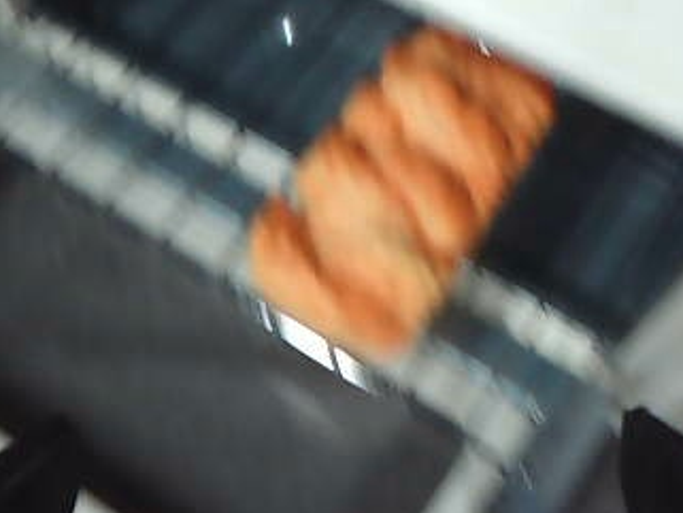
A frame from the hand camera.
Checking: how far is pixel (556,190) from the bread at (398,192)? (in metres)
0.126 metres

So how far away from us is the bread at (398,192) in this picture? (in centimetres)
26.2 centimetres

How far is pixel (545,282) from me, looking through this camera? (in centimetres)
35.7 centimetres

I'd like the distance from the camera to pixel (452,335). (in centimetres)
36.5 centimetres

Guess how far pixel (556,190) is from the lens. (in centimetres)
36.9 centimetres

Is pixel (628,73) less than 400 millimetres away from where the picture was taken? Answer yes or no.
yes

